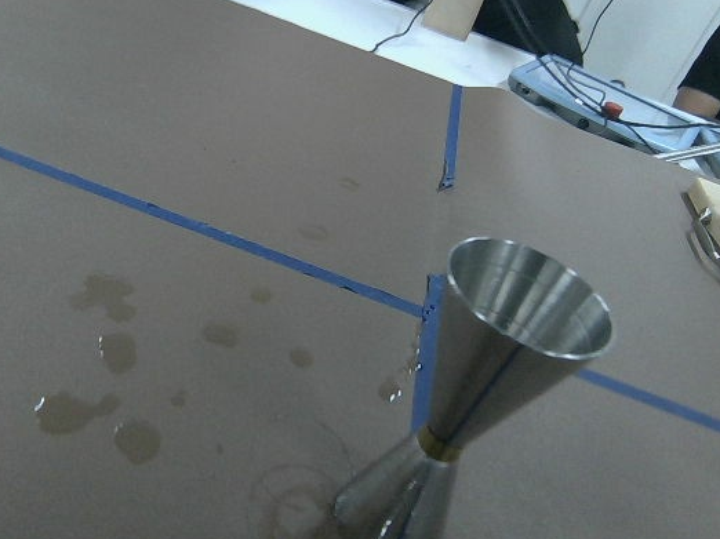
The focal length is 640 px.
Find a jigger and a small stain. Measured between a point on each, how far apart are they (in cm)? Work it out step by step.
Jigger: pixel (524, 321), depth ≈ 19.1 cm
Small stain: pixel (138, 439), depth ≈ 23.9 cm
Difference in the image plane ≈ 13.7 cm
Depth difference = 23.9 - 19.1 = 4.8 cm
Distance = √(difference in the image plane² + depth difference²) = √(13.7² + 4.8²) = 14.5 cm
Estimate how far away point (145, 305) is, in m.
0.294
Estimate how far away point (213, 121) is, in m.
0.458
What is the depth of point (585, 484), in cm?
28.4
